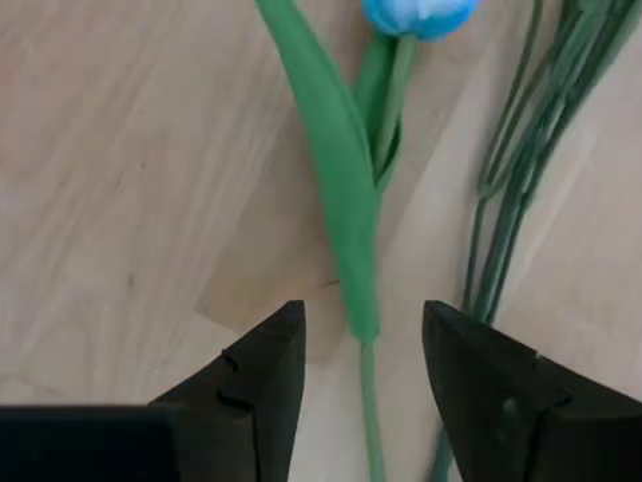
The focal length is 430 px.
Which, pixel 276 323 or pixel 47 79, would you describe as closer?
pixel 276 323

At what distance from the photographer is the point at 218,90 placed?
0.133m

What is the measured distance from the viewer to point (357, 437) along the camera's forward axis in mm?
141

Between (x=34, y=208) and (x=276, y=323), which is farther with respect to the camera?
(x=34, y=208)

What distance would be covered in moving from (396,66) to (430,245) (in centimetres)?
5.6

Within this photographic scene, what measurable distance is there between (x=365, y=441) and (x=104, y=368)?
0.287 ft

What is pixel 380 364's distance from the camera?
0.460 ft

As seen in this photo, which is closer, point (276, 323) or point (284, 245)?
point (276, 323)

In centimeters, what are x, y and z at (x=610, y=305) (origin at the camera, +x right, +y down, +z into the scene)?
(9.7, 2.2, 14.3)

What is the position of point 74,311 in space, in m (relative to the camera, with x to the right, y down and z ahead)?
(-0.078, 0.022, 0.135)

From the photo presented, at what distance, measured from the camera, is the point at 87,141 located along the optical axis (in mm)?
132

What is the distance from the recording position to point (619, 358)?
144 millimetres

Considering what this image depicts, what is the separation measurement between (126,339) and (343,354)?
69mm

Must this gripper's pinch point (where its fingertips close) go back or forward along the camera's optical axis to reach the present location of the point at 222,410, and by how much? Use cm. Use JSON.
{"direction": "back", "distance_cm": 5.4}

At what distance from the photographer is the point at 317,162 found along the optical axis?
0.410 ft

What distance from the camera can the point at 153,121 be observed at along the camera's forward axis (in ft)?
0.434

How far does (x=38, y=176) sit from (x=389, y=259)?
0.113 metres

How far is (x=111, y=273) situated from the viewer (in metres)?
0.135

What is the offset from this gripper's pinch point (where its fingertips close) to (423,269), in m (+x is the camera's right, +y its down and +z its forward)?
(0.023, -0.010, 0.030)

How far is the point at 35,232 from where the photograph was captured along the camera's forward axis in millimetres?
133

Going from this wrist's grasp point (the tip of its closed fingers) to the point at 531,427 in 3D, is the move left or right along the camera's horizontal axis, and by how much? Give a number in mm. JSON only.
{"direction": "right", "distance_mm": 19}

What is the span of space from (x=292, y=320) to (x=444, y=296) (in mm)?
68

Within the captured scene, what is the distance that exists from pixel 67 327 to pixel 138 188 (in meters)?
0.050

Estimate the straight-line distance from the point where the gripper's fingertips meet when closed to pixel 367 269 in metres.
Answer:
0.025

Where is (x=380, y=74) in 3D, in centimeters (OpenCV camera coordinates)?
(1.8, -5.1, 13.1)
